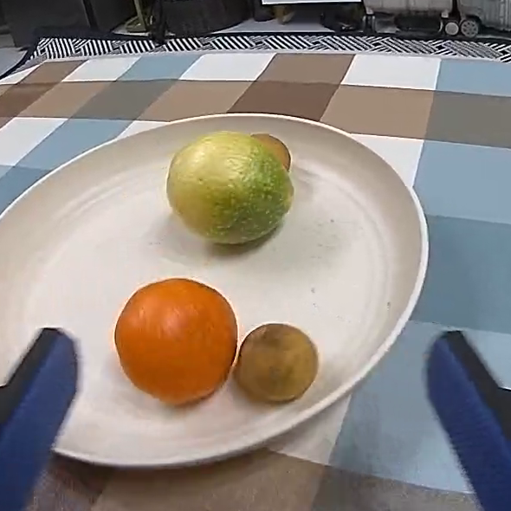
(1) Is the round tray at (x=95, y=231) closest to the right or left edge of the photo?
Solution: left
(2) Which half of the picture would contain the part of the round tray at (x=95, y=231), left or right, after a flip that keeps the left and right edges where they are?
Solution: left
